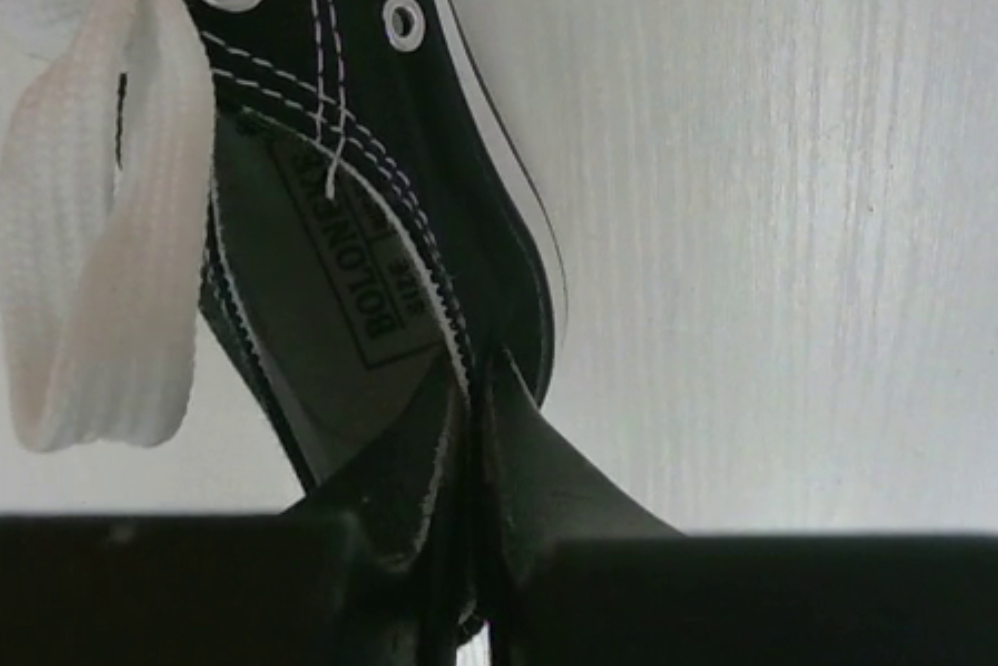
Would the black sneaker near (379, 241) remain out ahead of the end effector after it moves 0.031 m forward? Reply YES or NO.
NO
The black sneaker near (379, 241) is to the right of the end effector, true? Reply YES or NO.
NO
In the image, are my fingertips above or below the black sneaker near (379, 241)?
below
